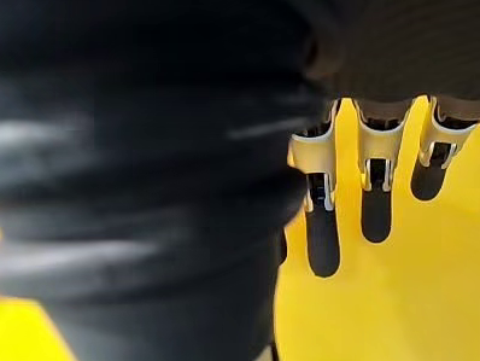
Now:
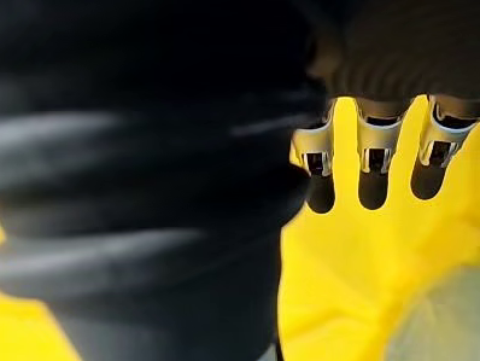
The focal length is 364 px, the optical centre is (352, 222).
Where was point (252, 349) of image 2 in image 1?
on the gripper
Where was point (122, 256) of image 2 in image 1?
on the gripper
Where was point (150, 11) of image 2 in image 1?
on the gripper
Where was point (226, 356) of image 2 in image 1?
on the gripper
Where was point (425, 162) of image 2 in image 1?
on the gripper
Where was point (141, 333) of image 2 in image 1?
on the gripper
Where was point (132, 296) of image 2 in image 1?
on the gripper
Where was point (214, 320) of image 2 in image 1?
on the gripper
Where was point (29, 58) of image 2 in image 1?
on the gripper
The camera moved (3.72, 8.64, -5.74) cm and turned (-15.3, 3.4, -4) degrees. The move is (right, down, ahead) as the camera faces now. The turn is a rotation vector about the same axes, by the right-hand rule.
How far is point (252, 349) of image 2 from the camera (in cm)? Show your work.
Match in image 1: it moves with the camera, so can't triangulate
Depth ≈ 6.5 cm
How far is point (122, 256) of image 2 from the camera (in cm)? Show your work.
Match in image 1: it moves with the camera, so can't triangulate
Depth ≈ 4.9 cm
